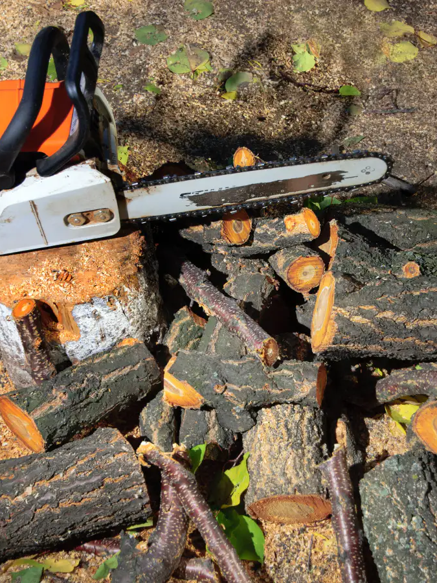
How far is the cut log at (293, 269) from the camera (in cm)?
285.7
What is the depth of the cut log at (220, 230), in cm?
299.4
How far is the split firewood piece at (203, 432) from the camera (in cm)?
263.9
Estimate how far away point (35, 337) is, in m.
2.580
